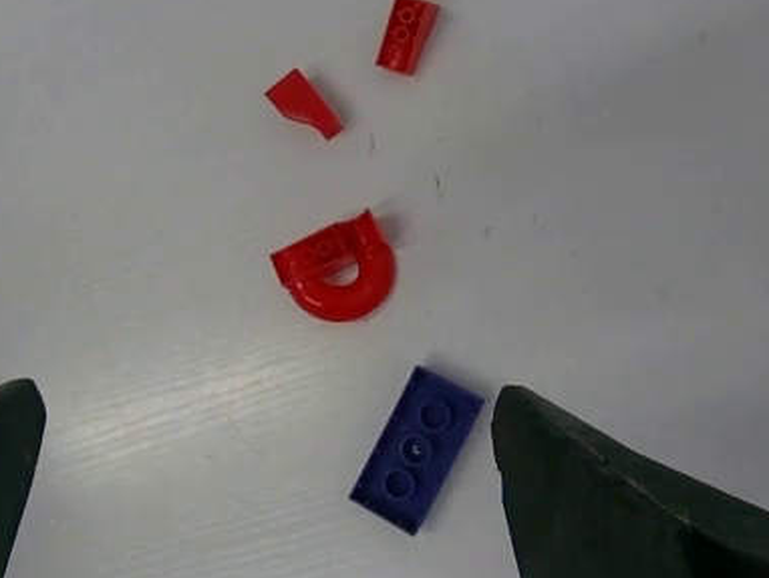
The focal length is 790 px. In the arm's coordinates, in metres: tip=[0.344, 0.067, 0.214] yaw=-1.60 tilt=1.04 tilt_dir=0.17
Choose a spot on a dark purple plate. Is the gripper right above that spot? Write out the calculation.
Dark purple plate: at (419, 448)
Where the gripper would land: (430, 408)
Error right in the picture: about -0.006 m
Error up in the picture: about -0.017 m
Picture right, in the arm's axes = (cos(yaw), sin(yaw)) = (cos(-1.60), sin(-1.60)) = (-0.029, -1.000)
Picture up, in the arm's axes = (-sin(yaw), cos(yaw)) = (1.000, -0.029)
Move = error right * picture right + error up * picture up = -0.006 * (-0.029, -1.000) + (-0.017) * (1.000, -0.029) = (-0.017, 0.006) m
Goal = tip + move = (0.344, 0.067) + (-0.017, 0.006) = (0.327, 0.073) m
Distance to move = sqrt((-0.017)^2 + 0.006^2) = 0.018 m
Lined up (within 0.02 m)? 0.018 < 0.02, so yes
